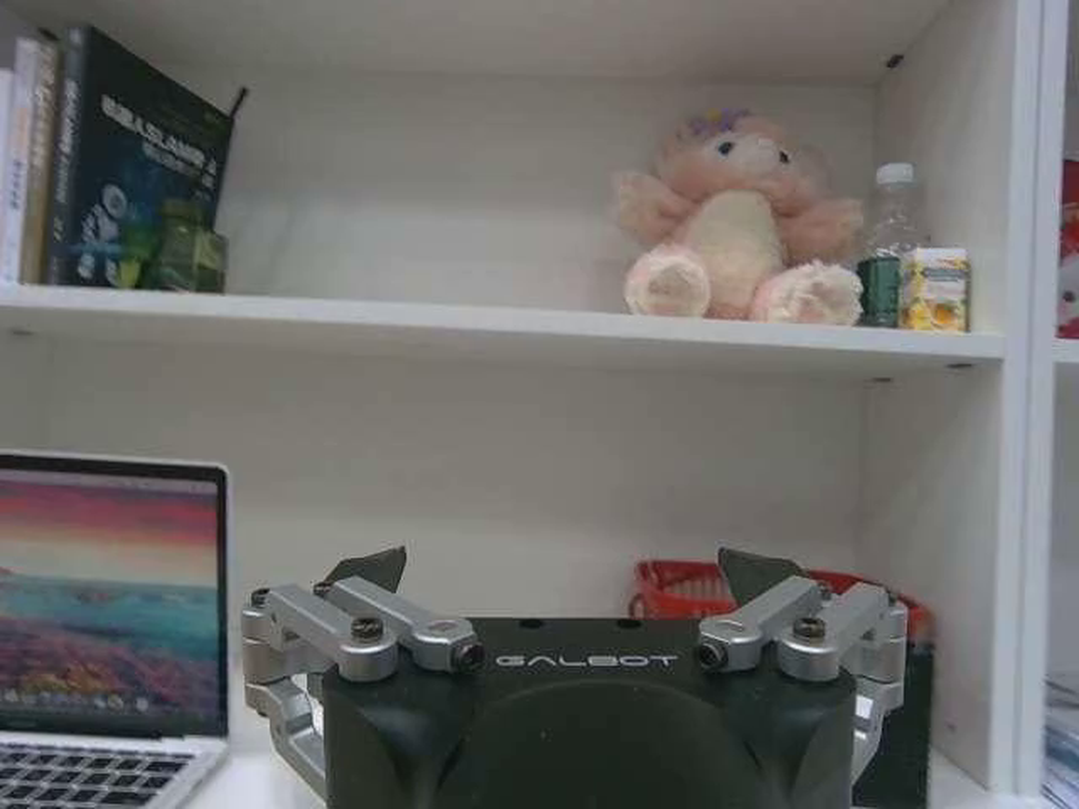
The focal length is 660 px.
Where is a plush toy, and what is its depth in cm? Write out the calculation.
Location: (725, 221)
Opposite edges: (618, 211), (862, 222)
Size in the image = √((862 - 618)² + (222 - 211)²) = 244 px
True size ≈ 23.1 cm
Distance = focal length · true size / size in the image = 660 · 23.1 / 244 = 62.5 cm
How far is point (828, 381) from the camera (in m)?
0.73
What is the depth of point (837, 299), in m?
0.53
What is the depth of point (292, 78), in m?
0.79
